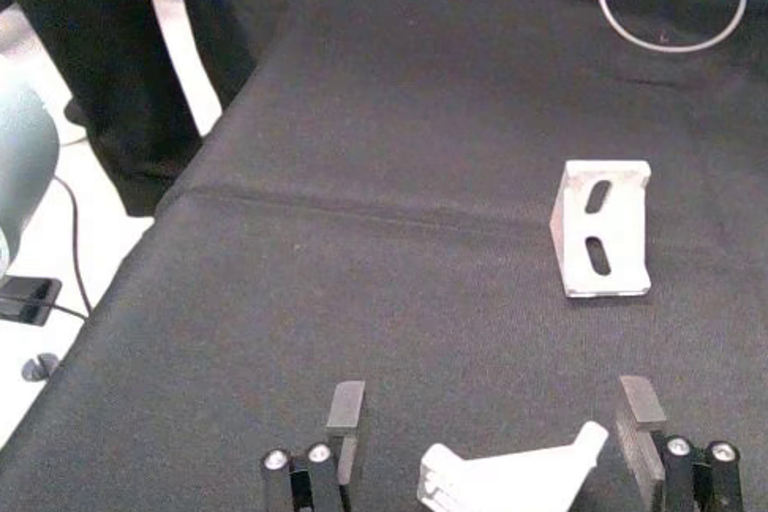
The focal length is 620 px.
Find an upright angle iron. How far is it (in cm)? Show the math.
Location: (604, 229)
Edges: (600, 160), (600, 296)
Size in pixels = 296 − 160 = 136 px
Physical size ≈ 5.6 cm
Distance from the camera = focal length × physical size ÷ size in pixels = 620 × 5.6 ÷ 136 = 25.5 cm
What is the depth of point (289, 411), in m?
0.216
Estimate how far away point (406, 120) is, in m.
0.328
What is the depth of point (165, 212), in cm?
27.4
